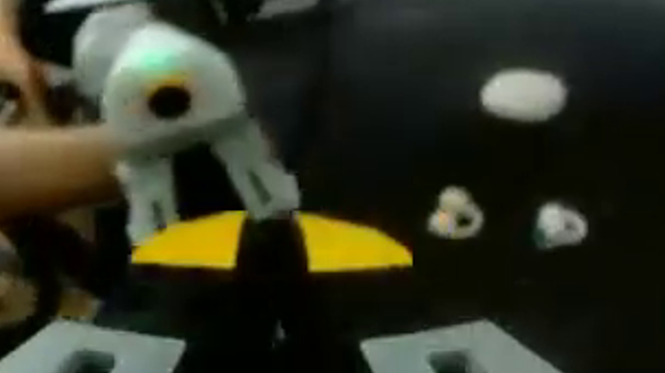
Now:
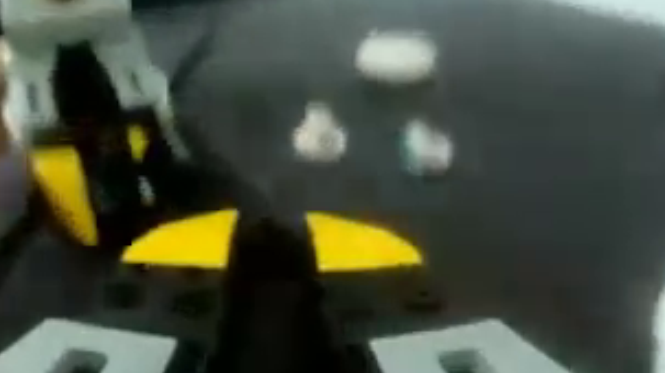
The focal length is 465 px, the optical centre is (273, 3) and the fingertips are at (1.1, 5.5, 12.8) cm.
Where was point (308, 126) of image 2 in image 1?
[444, 206]
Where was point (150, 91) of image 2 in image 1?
[277, 194]
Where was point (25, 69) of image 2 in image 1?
[143, 186]
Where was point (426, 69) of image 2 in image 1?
[556, 108]
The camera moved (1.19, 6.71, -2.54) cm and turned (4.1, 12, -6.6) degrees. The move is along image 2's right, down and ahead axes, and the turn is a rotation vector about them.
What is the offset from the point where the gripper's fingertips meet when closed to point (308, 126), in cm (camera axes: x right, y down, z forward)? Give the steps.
Match in image 1: (444, 206)
Lens distortion: too large to triangulate
Depth by eye ≈ 25.5 cm
Right of the camera ≈ 2.0 cm
Down from the camera ≈ 6.9 cm
Offset = (right, down, depth) - fingertips = (2.0, 6.9, 25.5) - (1.1, 5.5, 12.8) = (0.9, 1.4, 12.7) cm
Is that point where the fingertips would close? no
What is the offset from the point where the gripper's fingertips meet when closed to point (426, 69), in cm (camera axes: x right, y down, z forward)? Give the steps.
Match in image 1: (556, 108)
Lens distortion: too large to triangulate
Depth by eye ≈ 33.4 cm
Right of the camera ≈ 11.6 cm
Down from the camera ≈ 5.0 cm
Offset = (right, down, depth) - fingertips = (11.6, 5.0, 33.4) - (1.1, 5.5, 12.8) = (10.5, -0.5, 20.6) cm
Is that point where the fingertips would close? no
